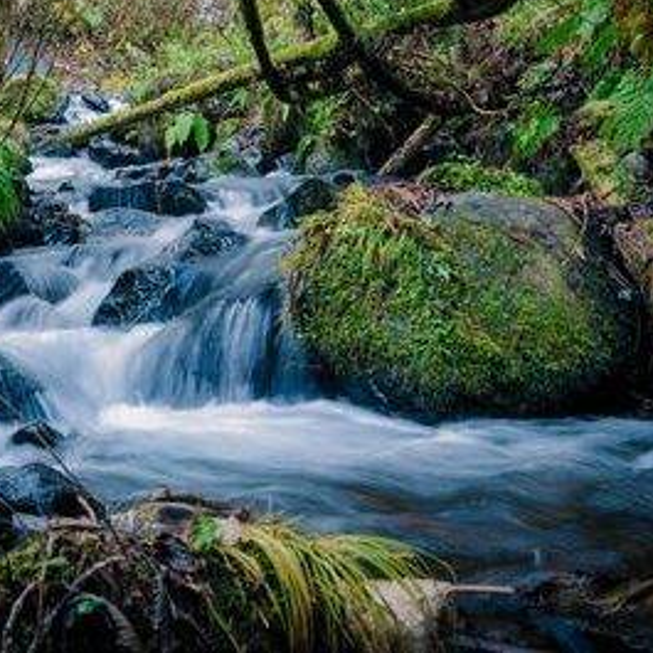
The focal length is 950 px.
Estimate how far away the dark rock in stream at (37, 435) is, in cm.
535.5
